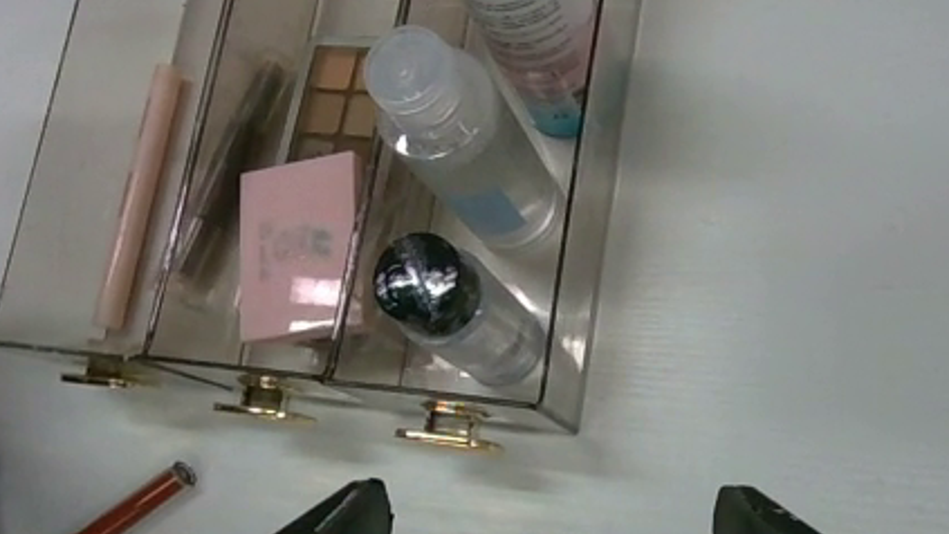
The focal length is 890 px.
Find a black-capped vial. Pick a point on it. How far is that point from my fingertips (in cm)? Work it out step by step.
Where the fingertips would meet: pixel (546, 504), depth ~ 14.9 cm
Black-capped vial: pixel (436, 292), depth ~ 27.2 cm
Ahead = object depth - fingertip depth = 27.2 - 14.9 = 12.3 cm
Right of the fingertips ~ -3.4 cm
Down from the fingertips ~ -4.8 cm
Distance = sqrt(ahead**2 + right**2 + down**2) = sqrt(12.3**2 + (-3.4)**2 + (-4.8)**2) = 13.6 cm
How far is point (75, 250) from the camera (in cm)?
40.5
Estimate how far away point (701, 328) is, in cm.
34.2
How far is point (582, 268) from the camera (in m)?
0.341
